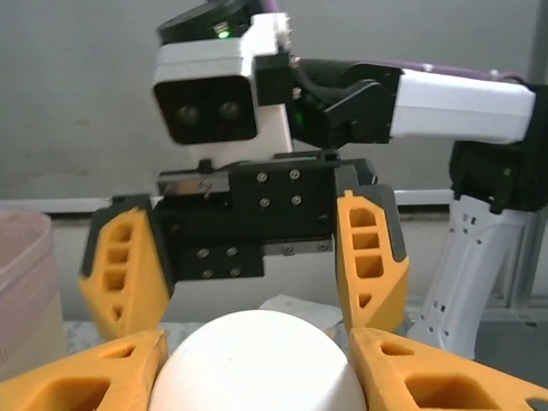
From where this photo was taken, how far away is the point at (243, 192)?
221 mm, roughly.

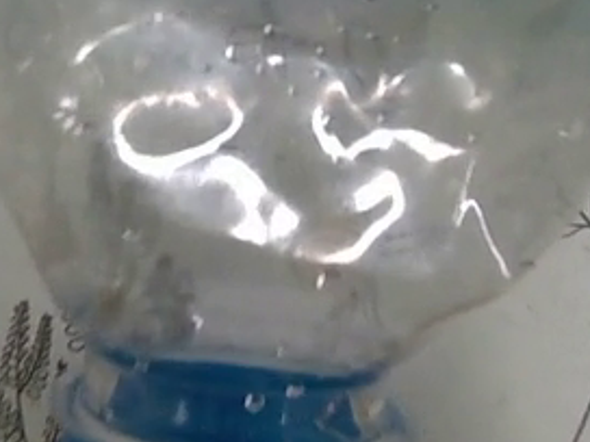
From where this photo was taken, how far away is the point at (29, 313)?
107 mm, roughly.

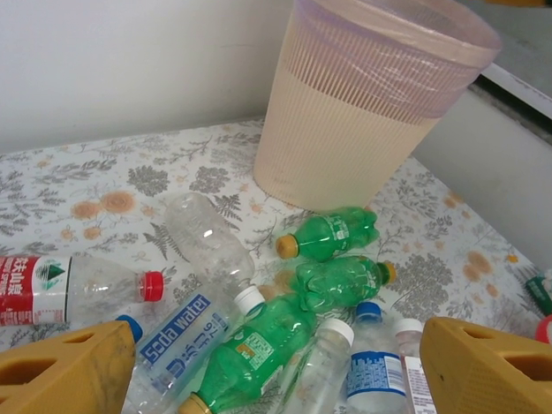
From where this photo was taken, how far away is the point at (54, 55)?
455 mm, roughly.

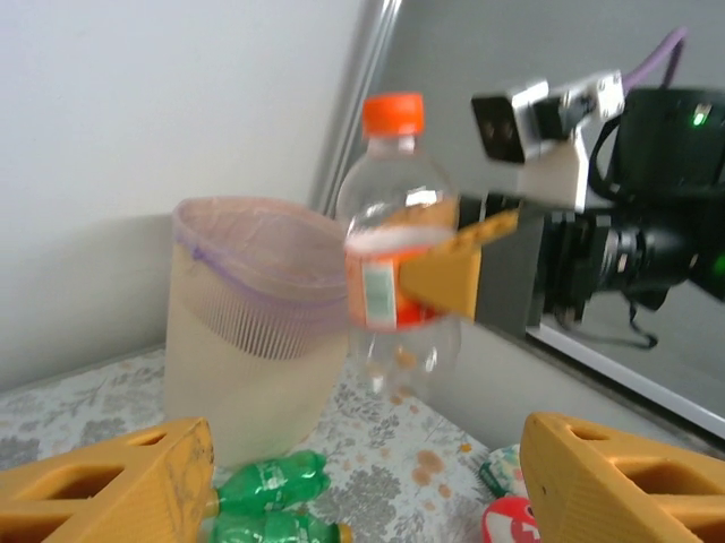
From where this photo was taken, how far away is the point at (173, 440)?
79 mm, roughly.

